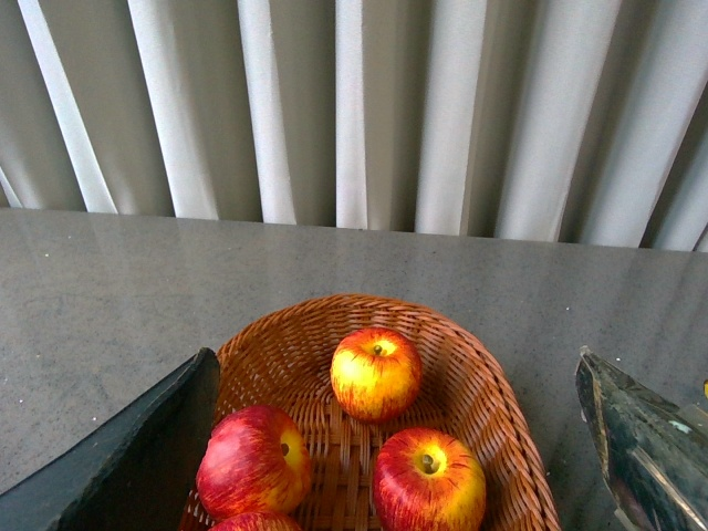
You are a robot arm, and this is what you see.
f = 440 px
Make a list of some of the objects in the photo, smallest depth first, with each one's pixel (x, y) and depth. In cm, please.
red yellow apple: [256, 458], 25.6 cm
red yellow apple: [425, 479], 25.9 cm
red yellow apple: [376, 373], 33.1 cm
brown wicker basket: [281, 358], 40.3 cm
white curtain: [585, 122], 58.1 cm

